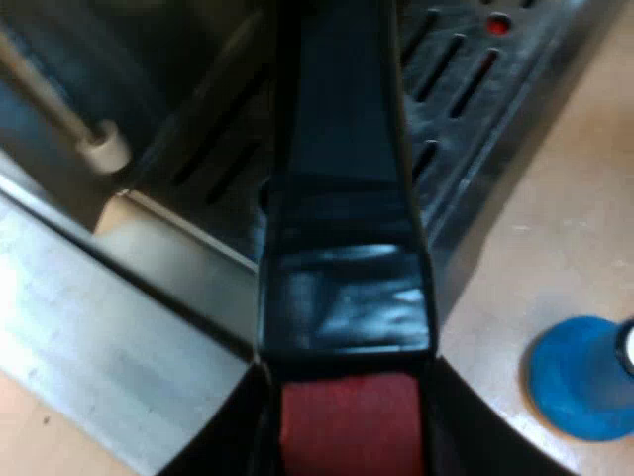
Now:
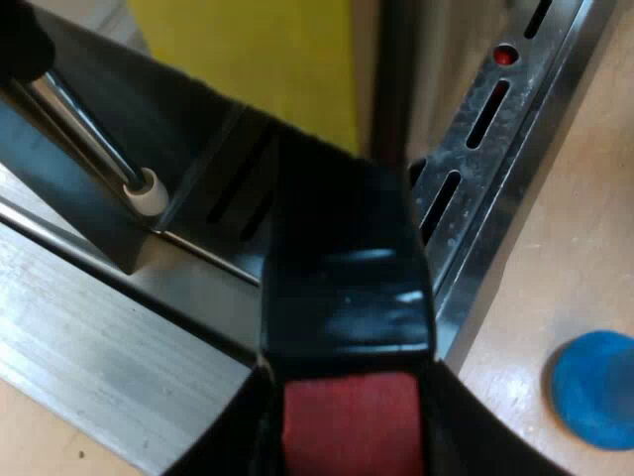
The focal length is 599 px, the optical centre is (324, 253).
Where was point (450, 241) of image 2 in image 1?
[422, 213]
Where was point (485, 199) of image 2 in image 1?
[463, 172]
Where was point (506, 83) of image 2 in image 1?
[495, 53]
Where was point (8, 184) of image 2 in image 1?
out of view
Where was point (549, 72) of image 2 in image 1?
[545, 45]
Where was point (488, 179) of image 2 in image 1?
[468, 151]
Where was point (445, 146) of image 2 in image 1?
[424, 115]
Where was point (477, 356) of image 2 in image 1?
[454, 338]
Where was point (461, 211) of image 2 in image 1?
[435, 182]
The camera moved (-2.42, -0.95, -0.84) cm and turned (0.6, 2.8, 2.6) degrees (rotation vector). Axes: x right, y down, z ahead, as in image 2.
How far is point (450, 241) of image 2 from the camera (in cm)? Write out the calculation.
In image 1: (422, 213)
Lens distortion: small
Without the rotation = (422, 213) rotated by (-0.6, -2.8, -2.6) degrees = (390, 216)
Parallax in x = 390 - 450 = -60 px
Pixels from centre = 390 - 324 = 66 px
Depth = (focal length × move right - pixels from centre × move ahead) / parallax = (599 × (-2.42) - 66 × (-0.84)) / (-60) = (-1449.58 - (-55.44)) / (-60) = -1394.14 / (-60) = 23.2 cm
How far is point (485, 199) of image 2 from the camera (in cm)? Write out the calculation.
In image 1: (463, 172)
Lens distortion: small
Without the rotation = (463, 172) rotated by (-0.6, -2.8, -2.6) degrees = (429, 174)
Parallax in x = 429 - 485 = -56 px
Pixels from centre = 429 - 324 = 105 px
Depth = (focal length × move right - pixels from centre × move ahead) / parallax = (599 × (-2.42) - 105 × (-0.84)) / (-56) = (-1449.58 - (-88.2)) / (-56) = -1361.38 / (-56) = 24.3 cm
